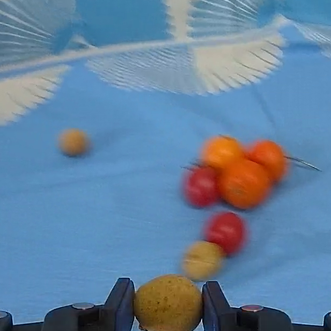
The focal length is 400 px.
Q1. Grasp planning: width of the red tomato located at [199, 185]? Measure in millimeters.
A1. 27 millimeters

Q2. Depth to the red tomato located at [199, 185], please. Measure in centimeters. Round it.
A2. Looks like 31 centimeters.

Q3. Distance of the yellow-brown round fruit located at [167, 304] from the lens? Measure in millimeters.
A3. Roughly 128 millimeters from the viewpoint.

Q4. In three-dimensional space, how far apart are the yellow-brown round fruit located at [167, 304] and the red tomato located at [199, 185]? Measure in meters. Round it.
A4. Looks like 0.19 meters.

